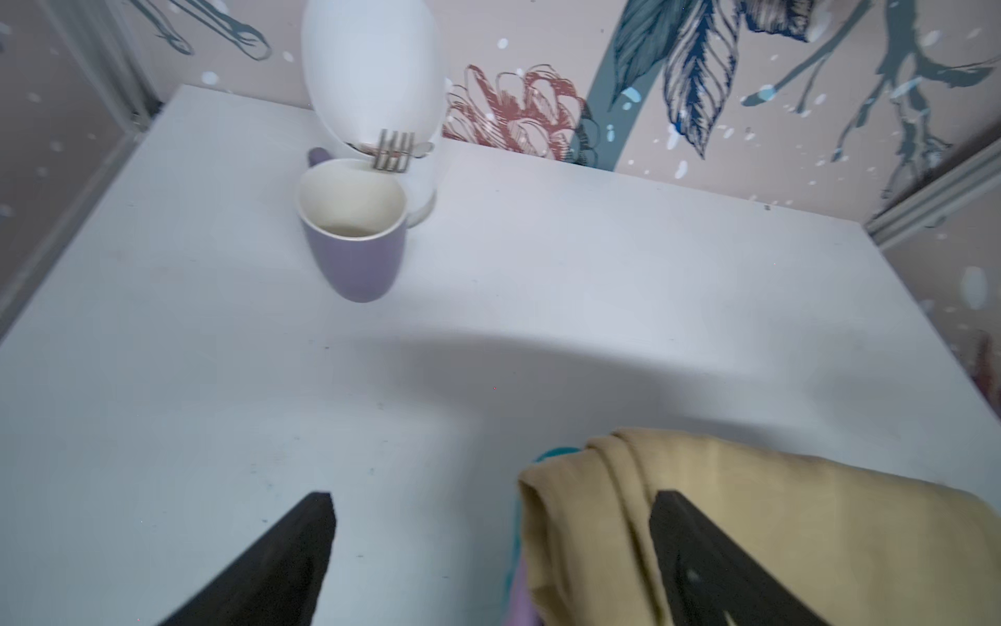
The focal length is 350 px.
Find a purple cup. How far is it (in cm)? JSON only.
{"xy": [349, 199], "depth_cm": 30.8}
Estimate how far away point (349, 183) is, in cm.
29.9
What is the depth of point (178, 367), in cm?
27.8
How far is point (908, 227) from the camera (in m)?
0.641
